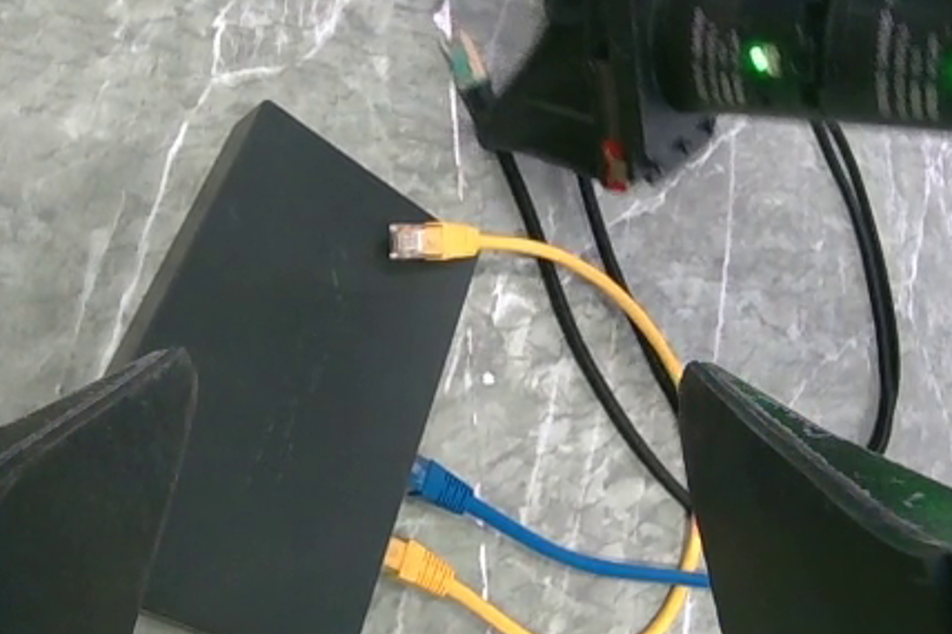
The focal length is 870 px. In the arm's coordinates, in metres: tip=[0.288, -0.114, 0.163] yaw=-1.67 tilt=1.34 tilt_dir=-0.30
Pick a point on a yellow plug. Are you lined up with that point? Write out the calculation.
Yellow plug: at (432, 239)
Spot straight below the gripper: (125, 475)
Error right in the image ≈ 0.078 m
Error up in the image ≈ 0.084 m
Image right, in the arm's axes = (cos(yaw), sin(yaw)) = (cos(-1.67), sin(-1.67)) = (-0.099, -0.995)
Image up, in the arm's axes = (-sin(yaw), cos(yaw)) = (0.995, -0.099)
Move = error right × image right + error up × image up = 0.078 × (-0.099, -0.995) + 0.084 × (0.995, -0.099) = (0.076, -0.086) m
Target = tip + move = (0.288, -0.114) + (0.076, -0.086) = (0.364, -0.200) m
Length of the move = √(0.076² + (-0.086)²) = 0.115 m
Lined up (within 0.02 m)? 0.115 ≥ 0.02, so no
